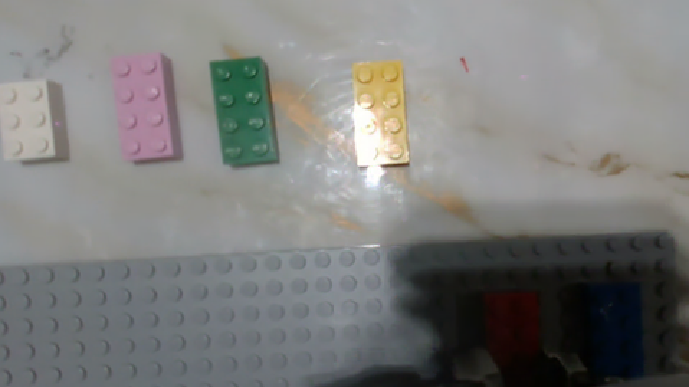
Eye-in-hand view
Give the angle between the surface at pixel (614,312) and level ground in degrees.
8
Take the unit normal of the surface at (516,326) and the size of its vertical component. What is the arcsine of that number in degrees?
88
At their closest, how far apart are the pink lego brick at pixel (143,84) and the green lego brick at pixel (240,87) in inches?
0.5
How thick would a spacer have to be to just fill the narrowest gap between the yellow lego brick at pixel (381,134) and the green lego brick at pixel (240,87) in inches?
1.0
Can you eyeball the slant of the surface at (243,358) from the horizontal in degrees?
1
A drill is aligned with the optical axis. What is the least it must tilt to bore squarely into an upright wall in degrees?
86
